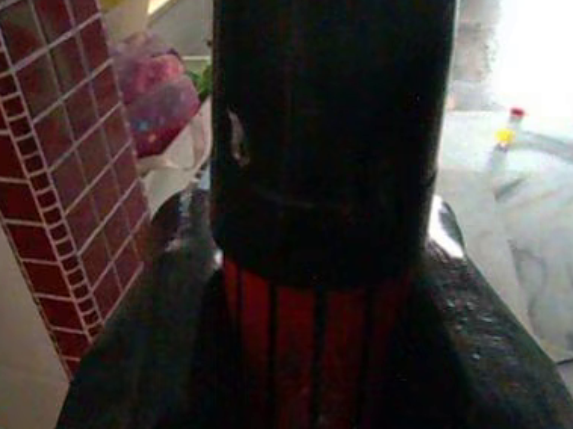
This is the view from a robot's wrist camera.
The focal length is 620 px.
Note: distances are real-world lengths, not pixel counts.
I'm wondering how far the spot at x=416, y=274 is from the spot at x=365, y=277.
9 mm
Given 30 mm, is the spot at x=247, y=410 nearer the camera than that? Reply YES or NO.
NO
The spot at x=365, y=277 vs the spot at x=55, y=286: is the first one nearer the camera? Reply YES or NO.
YES
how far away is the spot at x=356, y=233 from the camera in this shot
60 mm
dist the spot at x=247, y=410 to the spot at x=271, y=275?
20 mm
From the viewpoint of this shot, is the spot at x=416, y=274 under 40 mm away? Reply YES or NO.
NO
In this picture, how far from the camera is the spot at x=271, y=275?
63 mm
